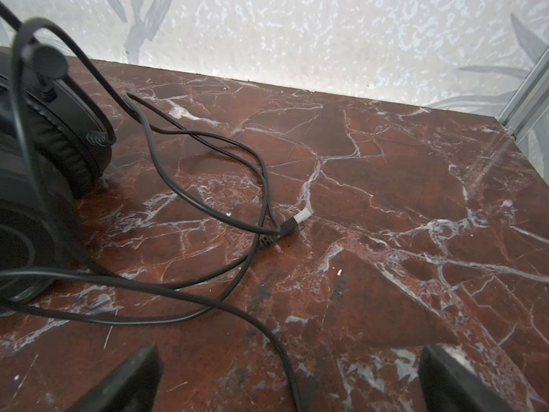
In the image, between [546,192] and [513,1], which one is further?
[513,1]

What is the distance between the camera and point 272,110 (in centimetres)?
34.5

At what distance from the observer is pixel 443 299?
192mm

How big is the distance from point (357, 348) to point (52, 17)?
568mm

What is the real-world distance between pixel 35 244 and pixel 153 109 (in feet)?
0.717

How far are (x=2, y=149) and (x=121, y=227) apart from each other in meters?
0.093

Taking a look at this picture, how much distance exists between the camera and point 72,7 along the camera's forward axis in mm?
396

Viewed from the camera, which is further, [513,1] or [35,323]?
[513,1]

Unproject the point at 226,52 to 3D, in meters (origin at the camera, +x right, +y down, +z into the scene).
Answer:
(-0.073, -0.219, 0.408)

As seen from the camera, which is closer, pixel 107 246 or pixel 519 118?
pixel 107 246

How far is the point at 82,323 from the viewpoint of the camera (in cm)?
17.0

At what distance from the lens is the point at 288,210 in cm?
23.9

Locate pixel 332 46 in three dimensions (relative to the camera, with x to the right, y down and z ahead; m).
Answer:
(0.086, -0.218, 0.383)

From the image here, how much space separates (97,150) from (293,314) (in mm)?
167

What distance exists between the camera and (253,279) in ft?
0.637

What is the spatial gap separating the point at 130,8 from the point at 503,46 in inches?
20.65

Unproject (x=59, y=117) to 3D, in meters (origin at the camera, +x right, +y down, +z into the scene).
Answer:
(-0.125, -0.048, 0.160)

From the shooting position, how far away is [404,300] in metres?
0.190

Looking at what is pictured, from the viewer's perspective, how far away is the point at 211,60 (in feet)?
1.373

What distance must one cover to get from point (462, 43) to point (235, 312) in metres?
0.439

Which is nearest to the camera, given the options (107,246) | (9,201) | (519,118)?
(9,201)

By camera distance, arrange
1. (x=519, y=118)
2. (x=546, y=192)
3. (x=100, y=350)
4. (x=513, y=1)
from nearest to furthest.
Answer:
1. (x=100, y=350)
2. (x=546, y=192)
3. (x=513, y=1)
4. (x=519, y=118)

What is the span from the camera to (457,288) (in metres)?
0.199
